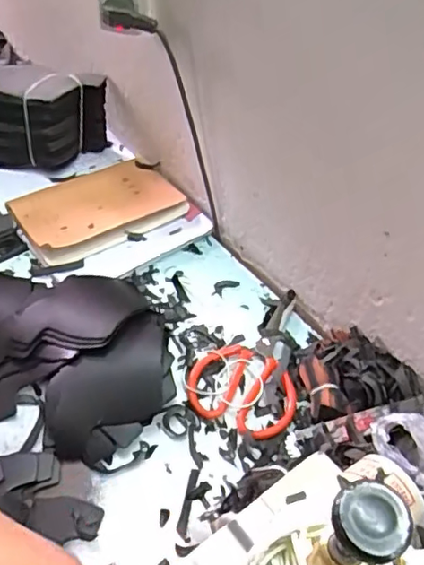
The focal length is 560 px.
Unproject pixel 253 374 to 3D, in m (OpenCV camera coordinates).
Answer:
(0.045, 0.101, 0.617)

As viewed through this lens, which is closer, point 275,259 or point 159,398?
point 159,398

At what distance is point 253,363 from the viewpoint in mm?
624

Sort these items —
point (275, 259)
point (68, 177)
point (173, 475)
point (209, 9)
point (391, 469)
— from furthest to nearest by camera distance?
point (68, 177), point (275, 259), point (209, 9), point (173, 475), point (391, 469)

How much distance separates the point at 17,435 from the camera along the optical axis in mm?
556

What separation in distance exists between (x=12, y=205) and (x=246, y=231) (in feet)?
0.99

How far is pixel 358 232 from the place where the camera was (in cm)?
55.5

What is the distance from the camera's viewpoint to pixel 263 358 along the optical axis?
2.063ft

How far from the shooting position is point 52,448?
1.796 ft

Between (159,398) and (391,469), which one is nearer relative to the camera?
(391,469)

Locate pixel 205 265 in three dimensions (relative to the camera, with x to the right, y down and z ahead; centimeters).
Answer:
(-0.8, -2.2, 72.4)

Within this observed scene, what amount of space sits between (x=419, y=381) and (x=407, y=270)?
0.434 ft

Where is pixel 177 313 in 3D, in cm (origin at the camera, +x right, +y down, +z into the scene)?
(-4.0, 3.6, 66.6)

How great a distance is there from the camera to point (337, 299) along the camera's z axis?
0.63 meters

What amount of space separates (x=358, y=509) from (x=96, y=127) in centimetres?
75.0

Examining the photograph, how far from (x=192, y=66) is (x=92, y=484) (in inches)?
18.35

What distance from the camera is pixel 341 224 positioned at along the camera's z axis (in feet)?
1.87

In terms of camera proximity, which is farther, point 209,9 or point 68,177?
point 68,177

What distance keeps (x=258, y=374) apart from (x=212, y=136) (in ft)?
0.93

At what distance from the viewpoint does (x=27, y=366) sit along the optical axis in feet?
1.92

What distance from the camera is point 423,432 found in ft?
1.49

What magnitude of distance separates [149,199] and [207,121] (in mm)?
146

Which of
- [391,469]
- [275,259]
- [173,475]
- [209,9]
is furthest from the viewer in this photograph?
[275,259]
